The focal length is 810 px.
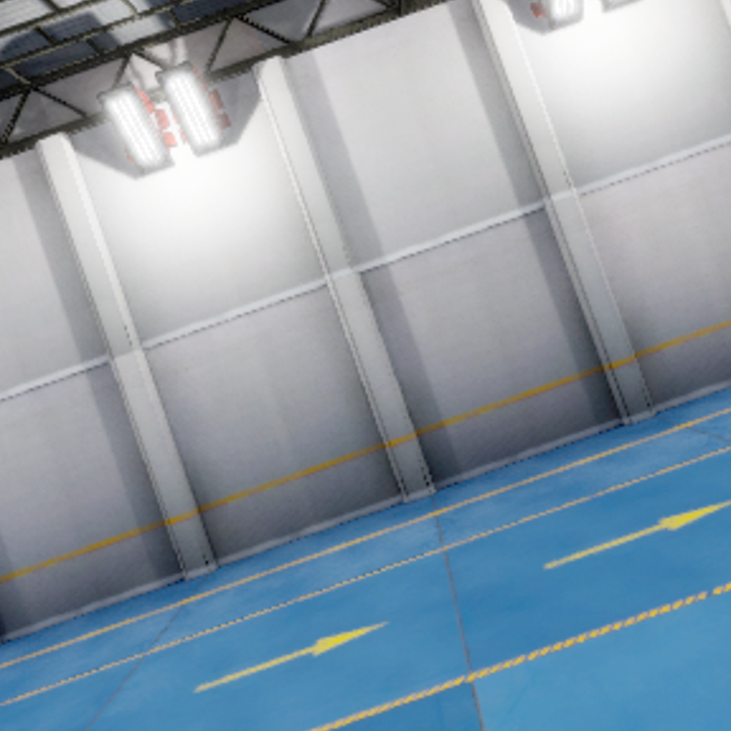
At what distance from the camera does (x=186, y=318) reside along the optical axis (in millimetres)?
14270

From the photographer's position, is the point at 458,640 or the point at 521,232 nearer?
the point at 458,640

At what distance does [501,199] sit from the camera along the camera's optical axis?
14.0 meters

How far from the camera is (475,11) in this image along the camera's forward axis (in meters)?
13.7

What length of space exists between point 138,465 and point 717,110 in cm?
1185

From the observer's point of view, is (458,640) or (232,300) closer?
(458,640)

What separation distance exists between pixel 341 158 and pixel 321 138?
0.51 metres

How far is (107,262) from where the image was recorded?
14104 millimetres

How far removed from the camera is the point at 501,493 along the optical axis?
40.2 feet

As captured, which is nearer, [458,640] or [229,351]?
[458,640]

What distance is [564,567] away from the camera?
8232mm

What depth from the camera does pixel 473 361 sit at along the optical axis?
14101mm

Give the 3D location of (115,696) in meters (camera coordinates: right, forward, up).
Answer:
(-2.77, 9.38, -3.65)

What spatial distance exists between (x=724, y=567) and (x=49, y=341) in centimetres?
1158

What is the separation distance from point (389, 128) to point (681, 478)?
7.74 meters

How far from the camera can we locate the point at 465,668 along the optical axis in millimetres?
6772

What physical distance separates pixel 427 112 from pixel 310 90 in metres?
2.09

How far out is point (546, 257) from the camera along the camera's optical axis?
13979 mm

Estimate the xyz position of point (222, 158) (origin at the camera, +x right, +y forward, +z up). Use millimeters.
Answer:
(-2508, 14141, 3675)

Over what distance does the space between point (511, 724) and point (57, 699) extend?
663 cm

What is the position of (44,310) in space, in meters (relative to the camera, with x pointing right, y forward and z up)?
(-5.62, 14.37, 1.00)
